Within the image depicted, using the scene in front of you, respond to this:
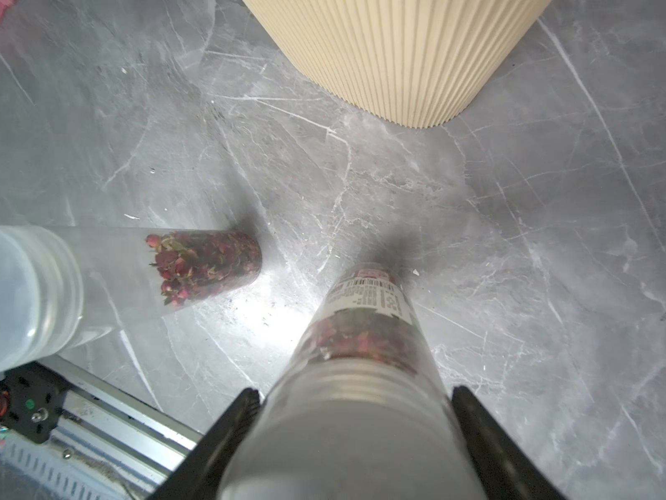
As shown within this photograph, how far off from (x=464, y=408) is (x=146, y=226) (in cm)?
33.7

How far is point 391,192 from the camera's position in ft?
0.84

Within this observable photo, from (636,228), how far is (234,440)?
318mm

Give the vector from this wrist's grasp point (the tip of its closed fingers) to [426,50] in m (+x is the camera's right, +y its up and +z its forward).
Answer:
(0.041, 0.141, 0.038)

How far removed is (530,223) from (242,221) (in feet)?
0.88

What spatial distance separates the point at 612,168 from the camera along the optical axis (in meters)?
0.22

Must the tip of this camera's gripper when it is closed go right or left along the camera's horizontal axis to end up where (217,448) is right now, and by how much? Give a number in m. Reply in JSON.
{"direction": "left", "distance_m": 0.036}

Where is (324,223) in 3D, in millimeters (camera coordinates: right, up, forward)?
(-7, 24, 271)

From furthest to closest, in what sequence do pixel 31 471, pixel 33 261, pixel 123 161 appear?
pixel 31 471, pixel 123 161, pixel 33 261

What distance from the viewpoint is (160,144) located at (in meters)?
0.30

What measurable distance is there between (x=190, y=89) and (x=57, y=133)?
6.69 inches

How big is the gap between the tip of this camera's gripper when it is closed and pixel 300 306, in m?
0.19

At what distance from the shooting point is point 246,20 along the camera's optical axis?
27.7cm

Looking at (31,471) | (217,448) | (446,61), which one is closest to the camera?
(217,448)

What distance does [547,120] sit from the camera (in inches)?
8.96

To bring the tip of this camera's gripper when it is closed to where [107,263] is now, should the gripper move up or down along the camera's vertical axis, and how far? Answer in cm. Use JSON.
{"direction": "up", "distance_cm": 4.3}

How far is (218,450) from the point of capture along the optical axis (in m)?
0.08

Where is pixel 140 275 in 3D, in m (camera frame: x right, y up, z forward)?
(-0.105, -0.013, 0.159)

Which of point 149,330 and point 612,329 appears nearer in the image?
point 612,329

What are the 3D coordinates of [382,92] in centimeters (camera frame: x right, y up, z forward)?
(3.7, 10.7, 20.0)

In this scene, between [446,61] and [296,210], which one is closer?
[446,61]

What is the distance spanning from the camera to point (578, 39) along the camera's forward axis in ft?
0.72

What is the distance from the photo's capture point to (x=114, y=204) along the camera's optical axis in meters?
0.32

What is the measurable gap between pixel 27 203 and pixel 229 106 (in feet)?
0.88

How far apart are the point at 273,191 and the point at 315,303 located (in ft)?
0.36

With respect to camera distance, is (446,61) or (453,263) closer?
(446,61)

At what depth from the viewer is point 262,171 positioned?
0.922ft
